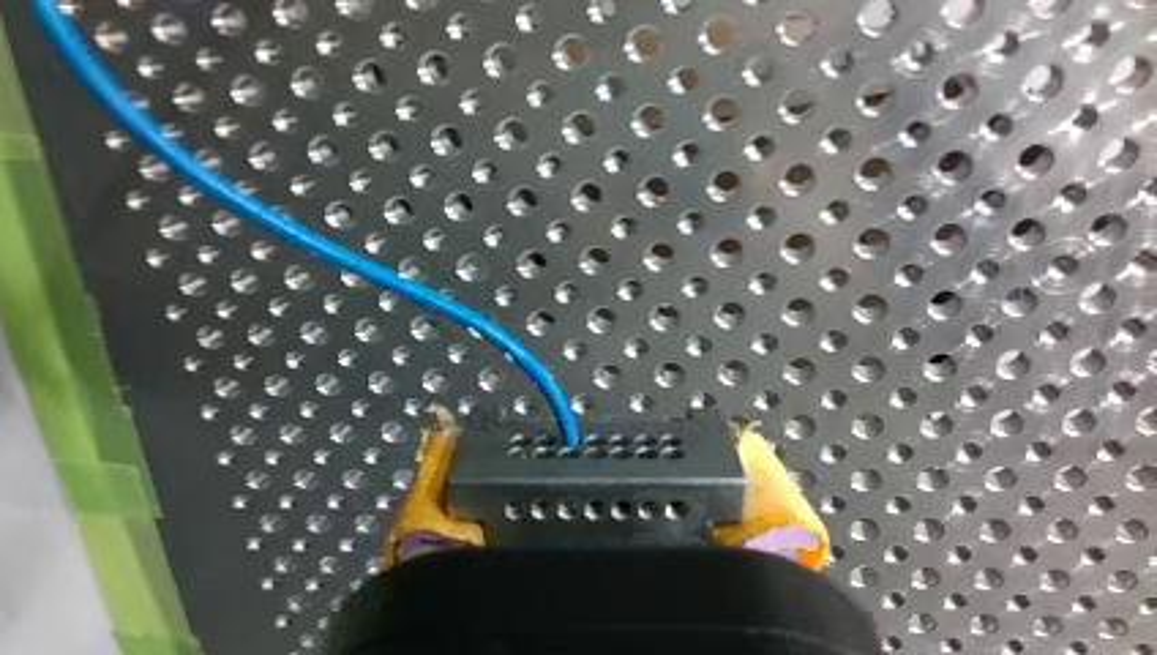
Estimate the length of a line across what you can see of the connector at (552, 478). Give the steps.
Real span ≈ 4.0 cm
Edges: (448, 478), (743, 478)
Apparent span = 743 - 448 = 295 px
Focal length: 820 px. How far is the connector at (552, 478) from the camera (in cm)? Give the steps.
Depth = focal length × real span / apparent span = 820 × 4.0 / 295 = 11.1 cm
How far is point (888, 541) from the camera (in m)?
0.277
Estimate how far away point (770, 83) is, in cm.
22.1
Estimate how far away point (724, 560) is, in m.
0.086
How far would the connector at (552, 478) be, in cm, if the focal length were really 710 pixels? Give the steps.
Depth = focal length × real span / apparent span = 710 × 4.0 / 295 = 9.6 cm
